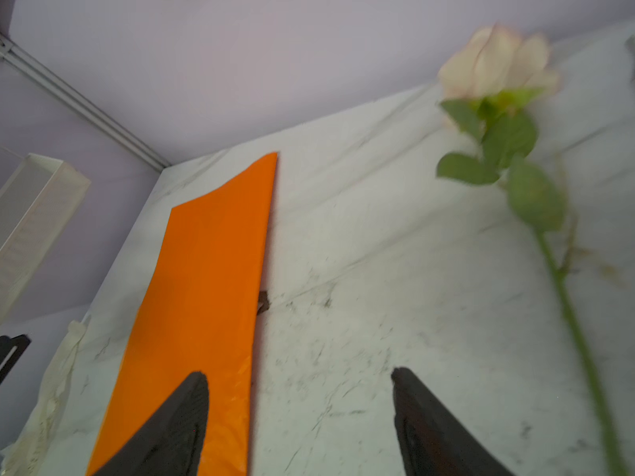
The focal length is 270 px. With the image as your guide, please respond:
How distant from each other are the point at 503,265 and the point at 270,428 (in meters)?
0.230

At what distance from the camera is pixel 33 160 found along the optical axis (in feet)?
1.575

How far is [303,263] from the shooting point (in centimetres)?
30.5

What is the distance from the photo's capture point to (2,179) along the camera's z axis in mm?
474

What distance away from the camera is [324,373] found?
23.8 centimetres

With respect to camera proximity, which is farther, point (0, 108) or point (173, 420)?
point (0, 108)

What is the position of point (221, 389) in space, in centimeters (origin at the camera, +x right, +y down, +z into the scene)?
(-10.3, 15.0, 27.9)

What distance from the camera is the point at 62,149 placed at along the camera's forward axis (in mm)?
555

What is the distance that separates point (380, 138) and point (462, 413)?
264 millimetres

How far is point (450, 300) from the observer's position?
21.5 centimetres

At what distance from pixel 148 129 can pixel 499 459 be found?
0.775 metres

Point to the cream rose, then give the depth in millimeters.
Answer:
(498, 66), 210 millimeters

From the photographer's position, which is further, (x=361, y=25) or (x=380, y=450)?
(x=361, y=25)

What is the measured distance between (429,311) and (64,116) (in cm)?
80.7

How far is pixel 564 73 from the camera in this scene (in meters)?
0.247

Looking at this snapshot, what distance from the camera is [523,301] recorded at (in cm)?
19.3

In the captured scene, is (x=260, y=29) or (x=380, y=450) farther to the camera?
(x=260, y=29)

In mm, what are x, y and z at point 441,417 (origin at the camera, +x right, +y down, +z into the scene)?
(32, 43, 73)
